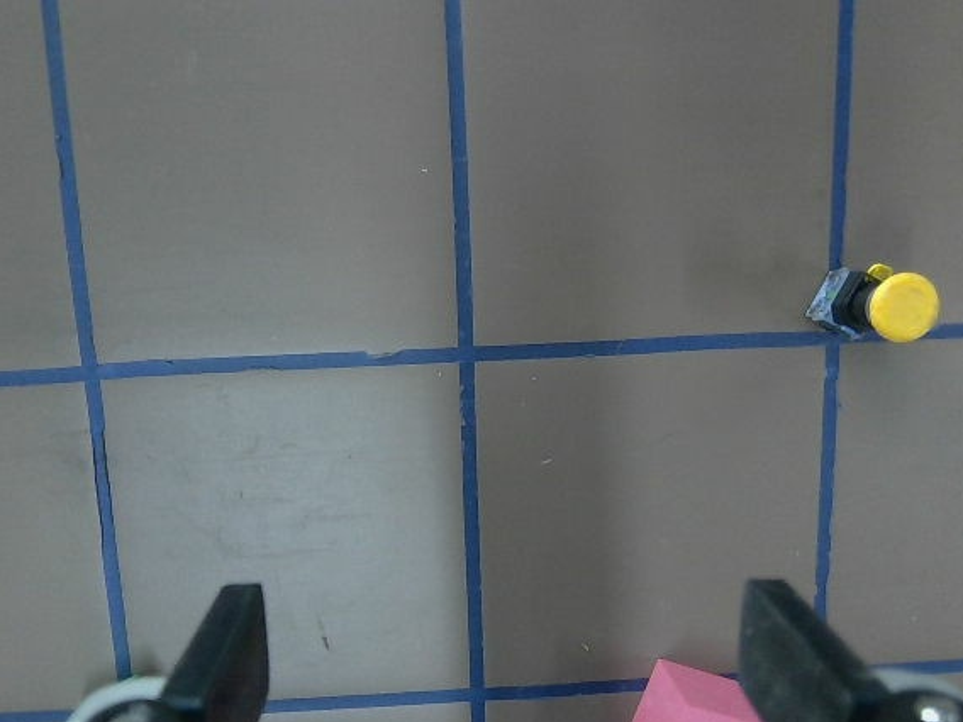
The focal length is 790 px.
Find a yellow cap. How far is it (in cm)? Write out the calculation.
Position in the image: (904, 304)
Edge pixels: (879, 333), (930, 281)
Size in the image = √((930 − 879)² + (333 − 281)²) = 73 px
Real size ≈ 3.8 cm
Depth = focal length × real size ÷ size in the image = 790 × 3.8 ÷ 73 = 41.1 cm
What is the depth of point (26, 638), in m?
0.532
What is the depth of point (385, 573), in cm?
53.3
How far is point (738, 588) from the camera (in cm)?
54.3
